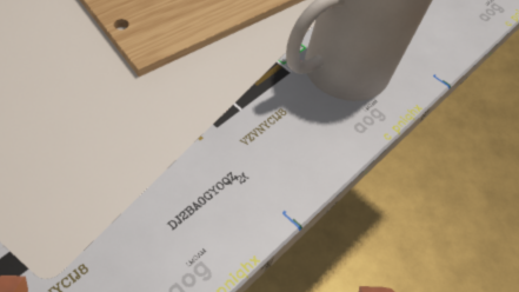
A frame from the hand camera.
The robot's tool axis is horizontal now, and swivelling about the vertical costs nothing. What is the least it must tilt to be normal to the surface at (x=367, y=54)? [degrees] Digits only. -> 0
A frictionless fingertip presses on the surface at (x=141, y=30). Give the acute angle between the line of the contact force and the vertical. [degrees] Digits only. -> 0
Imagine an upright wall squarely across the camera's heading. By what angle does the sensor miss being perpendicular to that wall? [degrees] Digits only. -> 34
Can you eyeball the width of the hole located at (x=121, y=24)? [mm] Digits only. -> 13
